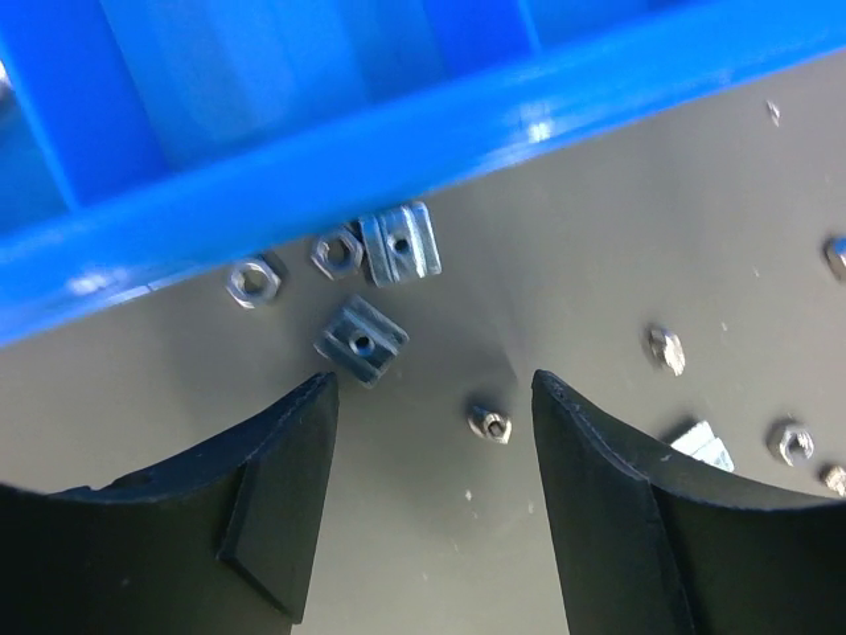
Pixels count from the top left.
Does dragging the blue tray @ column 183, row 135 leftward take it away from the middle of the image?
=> yes
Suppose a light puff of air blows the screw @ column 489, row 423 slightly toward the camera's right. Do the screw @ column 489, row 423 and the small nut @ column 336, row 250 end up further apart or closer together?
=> further apart
